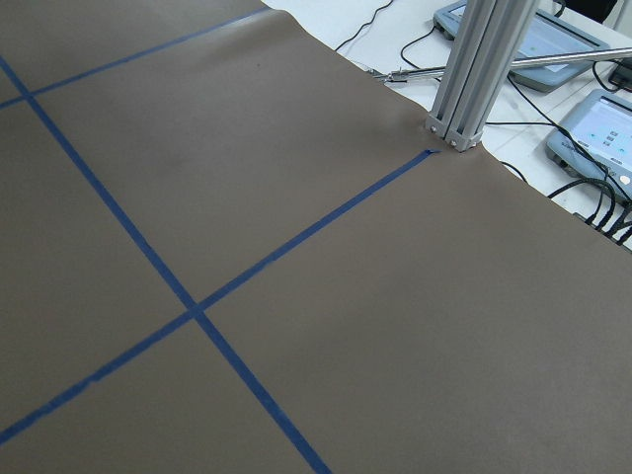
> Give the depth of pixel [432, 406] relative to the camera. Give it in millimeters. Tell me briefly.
From where the picture was taken, pixel [432, 406] is about 391 mm away.
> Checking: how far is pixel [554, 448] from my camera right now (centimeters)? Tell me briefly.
Measured from the camera, pixel [554, 448] is 37.6 cm away.
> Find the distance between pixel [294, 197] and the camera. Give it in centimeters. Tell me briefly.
Relative to the camera, pixel [294, 197] sits at a depth of 52.1 cm.
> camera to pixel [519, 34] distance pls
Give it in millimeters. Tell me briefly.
Looking through the camera, pixel [519, 34] is about 456 mm away.
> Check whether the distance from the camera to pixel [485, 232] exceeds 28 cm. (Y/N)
Y
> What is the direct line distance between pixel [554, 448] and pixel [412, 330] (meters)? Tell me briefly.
A string stretched from pixel [554, 448] to pixel [412, 330] would measure 0.148 m.
